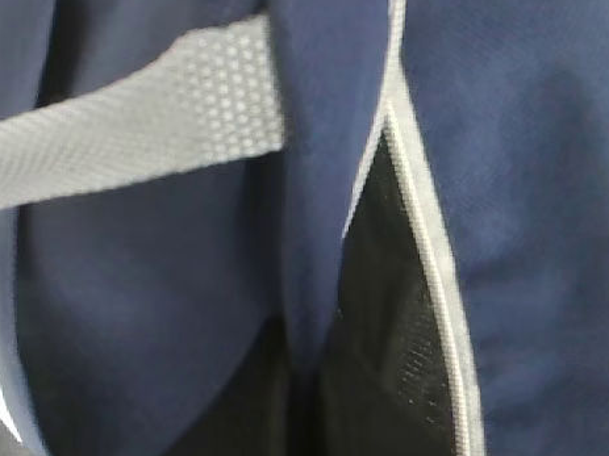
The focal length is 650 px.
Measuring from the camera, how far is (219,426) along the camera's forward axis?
0.081 metres

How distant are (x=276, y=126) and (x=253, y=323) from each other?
46 mm

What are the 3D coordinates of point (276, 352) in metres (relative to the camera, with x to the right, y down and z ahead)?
(-0.004, 0.020, 0.103)

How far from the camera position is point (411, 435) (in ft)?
0.265

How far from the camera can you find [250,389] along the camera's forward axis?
0.090 meters

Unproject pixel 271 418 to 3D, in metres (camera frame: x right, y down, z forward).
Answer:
(-0.004, 0.024, 0.083)

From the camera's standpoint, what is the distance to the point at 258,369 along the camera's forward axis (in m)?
0.096

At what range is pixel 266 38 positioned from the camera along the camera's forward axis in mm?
95

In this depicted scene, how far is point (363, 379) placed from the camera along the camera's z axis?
0.312ft

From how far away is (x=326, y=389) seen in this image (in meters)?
0.092

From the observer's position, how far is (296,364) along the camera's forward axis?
104 mm

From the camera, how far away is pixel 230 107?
9.7cm

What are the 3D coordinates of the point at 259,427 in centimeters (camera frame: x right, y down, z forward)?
(-0.6, 2.5, 8.1)
